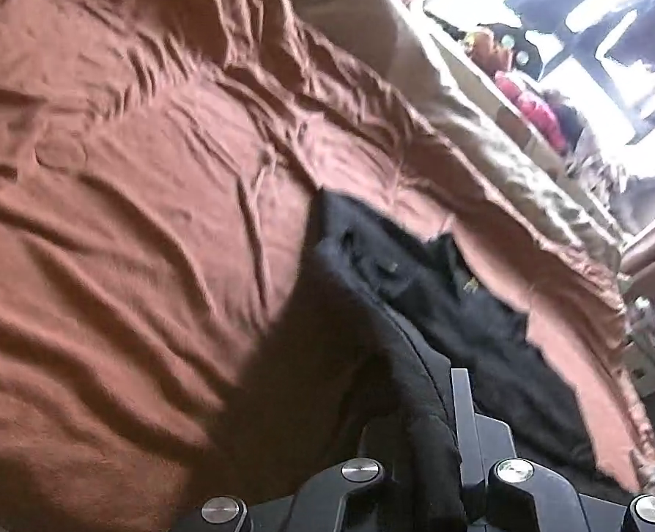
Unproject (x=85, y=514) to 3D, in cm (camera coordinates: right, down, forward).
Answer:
(-15.1, 14.0, 20.6)

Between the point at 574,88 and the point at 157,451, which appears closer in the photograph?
the point at 157,451

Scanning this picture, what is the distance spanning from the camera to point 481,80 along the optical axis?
1.617 metres

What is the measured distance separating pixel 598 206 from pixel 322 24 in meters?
1.499

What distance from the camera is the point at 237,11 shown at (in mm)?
731

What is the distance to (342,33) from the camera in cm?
103.3

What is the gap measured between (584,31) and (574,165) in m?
0.804

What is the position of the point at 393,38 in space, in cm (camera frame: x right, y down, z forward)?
(14.9, -60.3, 107.6)

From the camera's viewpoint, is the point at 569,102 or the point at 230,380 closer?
the point at 230,380

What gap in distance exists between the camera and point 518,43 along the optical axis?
6.406 ft

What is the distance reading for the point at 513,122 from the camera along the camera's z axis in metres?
1.670

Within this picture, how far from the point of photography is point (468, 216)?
0.966 metres

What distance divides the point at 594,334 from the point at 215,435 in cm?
102.6

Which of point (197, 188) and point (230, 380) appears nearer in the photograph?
point (230, 380)

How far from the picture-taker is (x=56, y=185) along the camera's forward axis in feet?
1.108

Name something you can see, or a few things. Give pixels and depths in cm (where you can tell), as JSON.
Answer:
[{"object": "rust-brown bedspread", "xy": [85, 165], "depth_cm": 37.2}, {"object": "beige quilt", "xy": [502, 136], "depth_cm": 128.9}, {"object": "black garment", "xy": [451, 297]}]

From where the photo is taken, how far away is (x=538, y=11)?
70.40 inches

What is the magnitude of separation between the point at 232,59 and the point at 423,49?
0.672m
